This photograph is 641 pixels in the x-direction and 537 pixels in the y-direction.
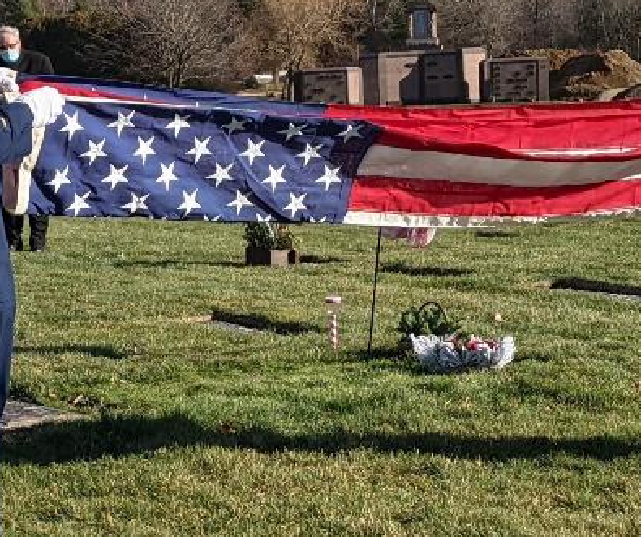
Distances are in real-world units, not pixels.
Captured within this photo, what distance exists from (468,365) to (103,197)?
2.60m

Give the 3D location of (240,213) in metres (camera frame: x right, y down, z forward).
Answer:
(-0.38, -0.27, 7.30)

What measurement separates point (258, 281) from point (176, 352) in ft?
9.86

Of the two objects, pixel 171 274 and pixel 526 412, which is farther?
pixel 171 274

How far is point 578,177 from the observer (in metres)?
7.58

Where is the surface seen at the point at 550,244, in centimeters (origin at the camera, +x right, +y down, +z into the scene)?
(222, -23, 1444)

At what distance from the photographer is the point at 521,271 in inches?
500

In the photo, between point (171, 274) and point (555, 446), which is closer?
point (555, 446)

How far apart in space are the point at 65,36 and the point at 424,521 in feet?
220

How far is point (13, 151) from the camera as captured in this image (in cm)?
495

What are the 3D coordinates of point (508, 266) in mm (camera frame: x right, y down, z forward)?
(1633, -15, 13025)

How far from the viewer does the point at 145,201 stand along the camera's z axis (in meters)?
7.13

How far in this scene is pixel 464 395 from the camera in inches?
318

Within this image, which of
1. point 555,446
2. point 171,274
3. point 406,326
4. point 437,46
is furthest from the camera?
point 437,46

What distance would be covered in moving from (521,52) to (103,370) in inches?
2763

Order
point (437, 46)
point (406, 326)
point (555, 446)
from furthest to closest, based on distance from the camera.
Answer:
point (437, 46) → point (406, 326) → point (555, 446)

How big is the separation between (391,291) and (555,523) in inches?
235

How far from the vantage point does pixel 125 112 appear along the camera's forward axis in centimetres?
717

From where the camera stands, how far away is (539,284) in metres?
12.0

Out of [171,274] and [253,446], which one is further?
[171,274]

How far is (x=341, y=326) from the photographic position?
10.4 meters

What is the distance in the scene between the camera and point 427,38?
72.4 meters

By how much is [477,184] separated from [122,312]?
171 inches
